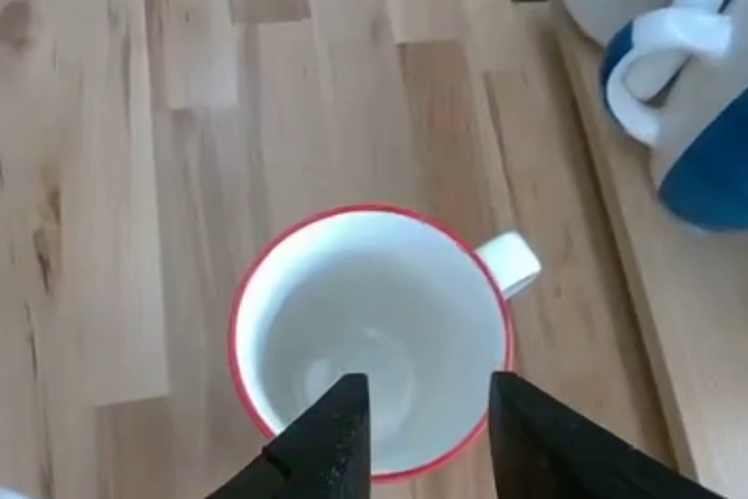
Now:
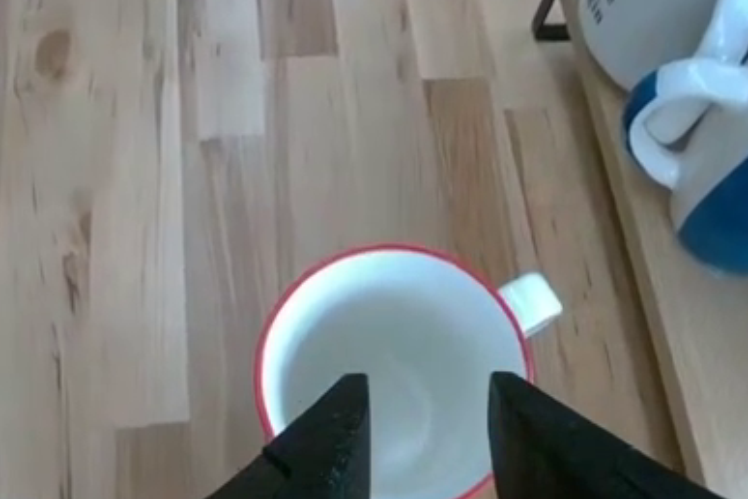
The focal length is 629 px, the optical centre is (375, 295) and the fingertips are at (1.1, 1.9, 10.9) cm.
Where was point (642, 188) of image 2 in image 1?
[621, 147]
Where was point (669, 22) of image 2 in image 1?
out of view
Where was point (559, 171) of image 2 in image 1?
[538, 133]
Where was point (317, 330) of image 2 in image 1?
[293, 297]
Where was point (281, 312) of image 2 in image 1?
[254, 278]
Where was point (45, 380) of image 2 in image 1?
[20, 359]
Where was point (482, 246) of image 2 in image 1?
[459, 206]
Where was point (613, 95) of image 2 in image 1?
[590, 54]
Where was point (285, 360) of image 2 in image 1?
[260, 328]
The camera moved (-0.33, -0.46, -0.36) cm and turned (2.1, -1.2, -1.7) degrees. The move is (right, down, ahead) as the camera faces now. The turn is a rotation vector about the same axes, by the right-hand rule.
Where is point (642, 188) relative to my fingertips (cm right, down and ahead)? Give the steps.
Same point in image 1: (621, 147)
Lens distortion: small, but the parallax is too slight for a reliable depth
Depth by eye ≈ 28.9 cm
Right of the camera ≈ 12.4 cm
Down from the camera ≈ -5.0 cm
Offset = (right, down, depth) - fingertips = (12.4, -5.0, 28.9) - (1.1, 1.9, 10.9) = (11.3, -6.9, 18.0) cm
Between the fingers? no
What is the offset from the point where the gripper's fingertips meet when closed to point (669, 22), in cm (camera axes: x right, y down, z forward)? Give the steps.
Same point in image 1: out of view, so can't triangulate
Depth by eye ≈ 25.4 cm
Right of the camera ≈ 12.0 cm
Down from the camera ≈ -11.2 cm
Offset = (right, down, depth) - fingertips = (12.0, -11.2, 25.4) - (1.1, 1.9, 10.9) = (10.9, -13.1, 14.5) cm
Between the fingers? no
